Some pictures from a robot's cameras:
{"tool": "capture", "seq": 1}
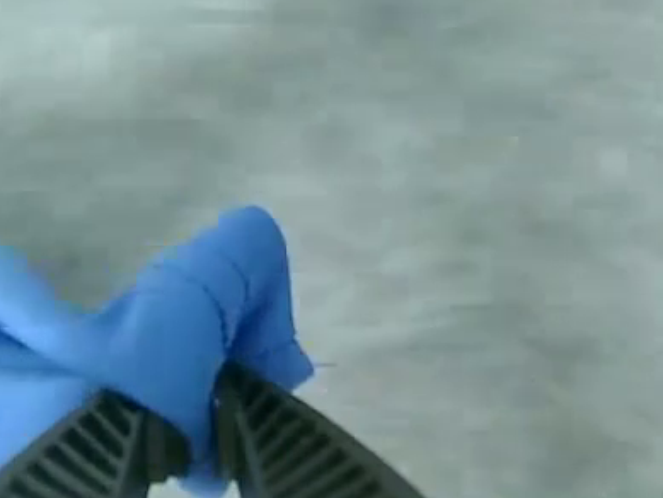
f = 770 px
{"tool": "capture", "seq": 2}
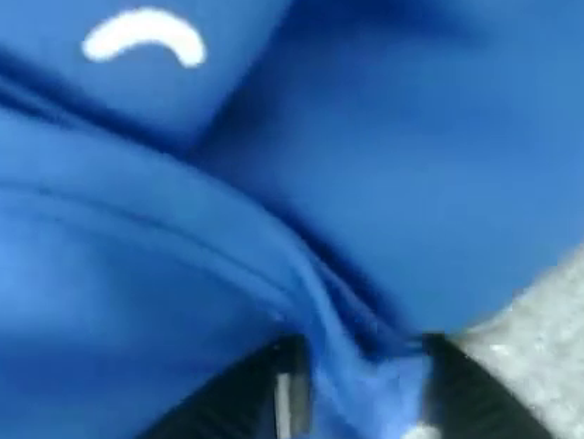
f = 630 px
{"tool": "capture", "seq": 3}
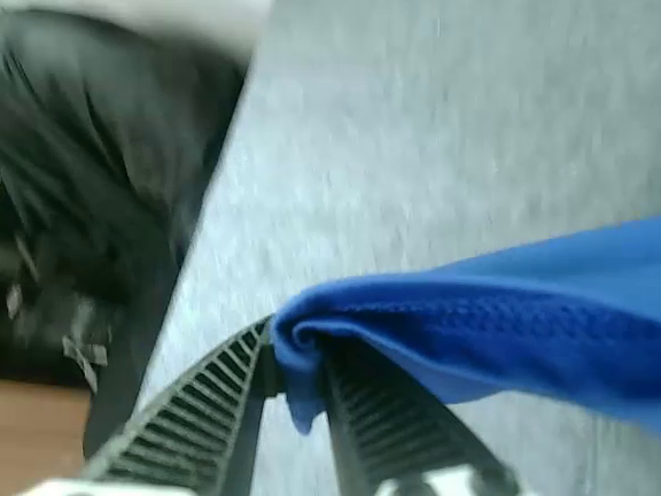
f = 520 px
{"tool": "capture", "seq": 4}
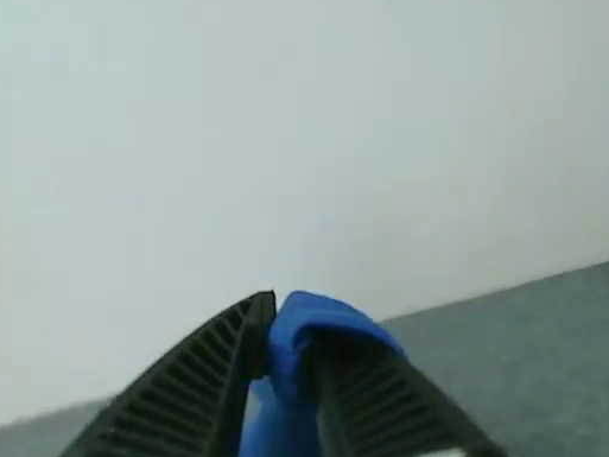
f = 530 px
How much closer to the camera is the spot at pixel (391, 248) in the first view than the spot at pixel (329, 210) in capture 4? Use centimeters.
27.0 cm.
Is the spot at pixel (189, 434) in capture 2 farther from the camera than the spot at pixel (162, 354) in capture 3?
No.
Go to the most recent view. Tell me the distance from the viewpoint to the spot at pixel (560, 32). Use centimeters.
49.8 cm.
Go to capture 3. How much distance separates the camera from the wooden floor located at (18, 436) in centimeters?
125.4 cm.
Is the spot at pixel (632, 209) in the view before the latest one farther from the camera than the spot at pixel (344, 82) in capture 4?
No.
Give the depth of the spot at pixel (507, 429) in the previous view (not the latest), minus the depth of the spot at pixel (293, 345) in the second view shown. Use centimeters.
20.2 cm.
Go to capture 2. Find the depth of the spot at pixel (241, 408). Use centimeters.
10.5 cm.
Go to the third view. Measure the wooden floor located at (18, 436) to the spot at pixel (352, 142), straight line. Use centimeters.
123.7 cm.
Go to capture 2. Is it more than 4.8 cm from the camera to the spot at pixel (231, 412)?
Yes.
